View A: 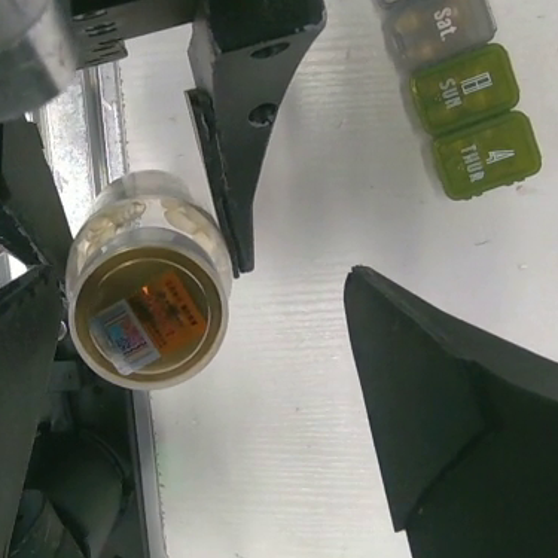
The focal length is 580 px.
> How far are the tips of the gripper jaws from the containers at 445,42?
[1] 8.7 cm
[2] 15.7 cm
[2] 15.7 cm
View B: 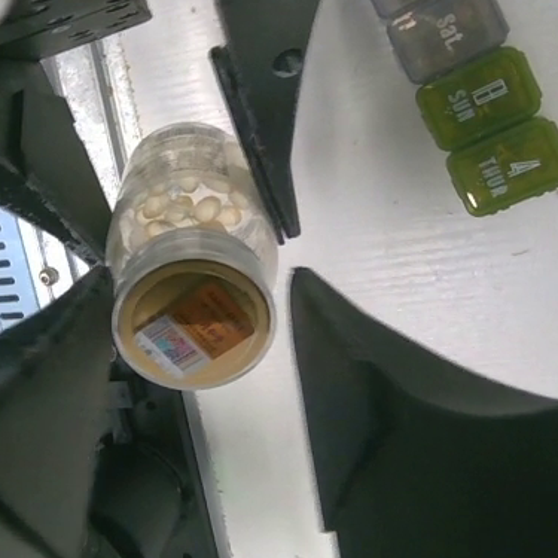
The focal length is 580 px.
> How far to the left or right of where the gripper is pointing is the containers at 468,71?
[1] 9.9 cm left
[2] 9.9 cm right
[2] 9.9 cm right
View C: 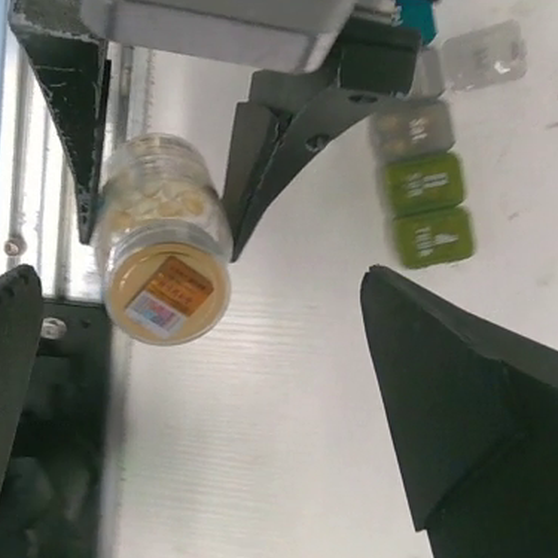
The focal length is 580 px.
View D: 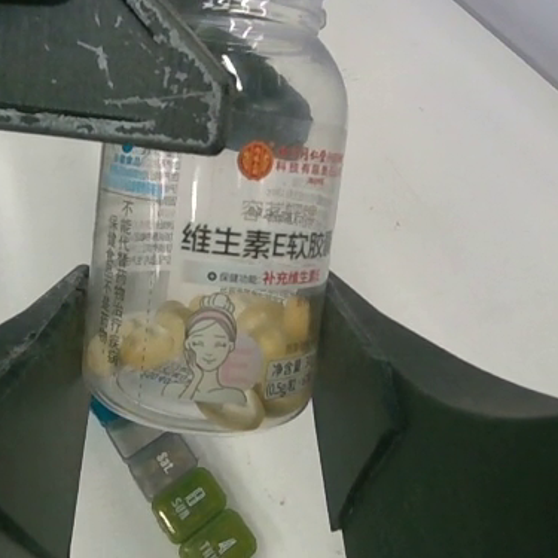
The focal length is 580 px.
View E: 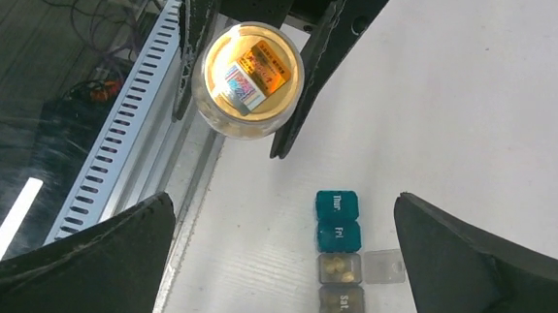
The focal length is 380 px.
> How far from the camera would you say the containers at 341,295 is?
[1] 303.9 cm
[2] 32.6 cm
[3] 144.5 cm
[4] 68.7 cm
[2] 32.6 cm
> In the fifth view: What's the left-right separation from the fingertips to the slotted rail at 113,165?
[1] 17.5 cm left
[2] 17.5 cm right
[1] 17.5 cm left
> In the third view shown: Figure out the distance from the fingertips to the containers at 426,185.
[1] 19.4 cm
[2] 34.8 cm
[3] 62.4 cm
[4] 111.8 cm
[1] 19.4 cm
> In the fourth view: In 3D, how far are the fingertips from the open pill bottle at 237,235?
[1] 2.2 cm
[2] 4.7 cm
[2] 4.7 cm
